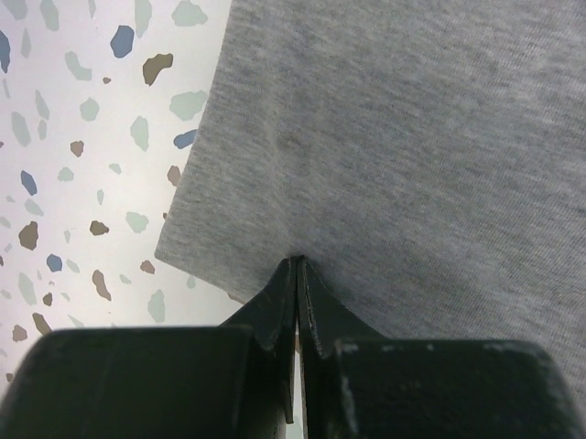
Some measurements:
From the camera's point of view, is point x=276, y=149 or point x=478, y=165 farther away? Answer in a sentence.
Point x=276, y=149 is the more distant one.
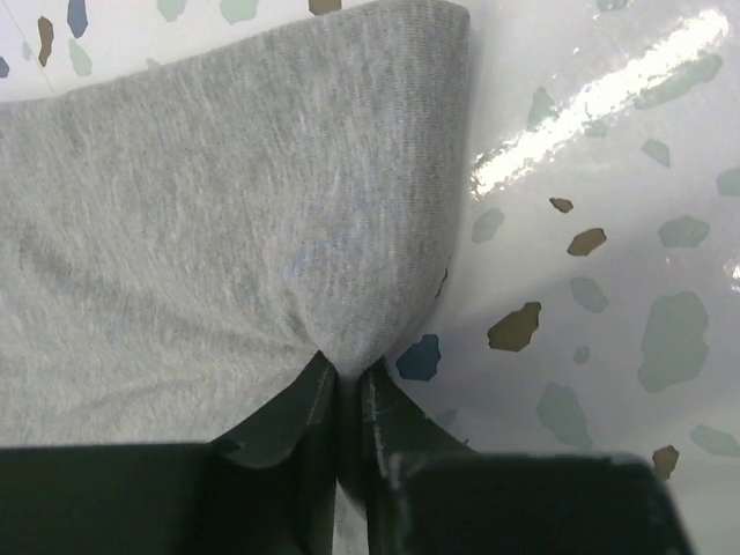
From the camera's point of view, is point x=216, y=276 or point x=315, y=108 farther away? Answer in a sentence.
Point x=216, y=276 is the more distant one.
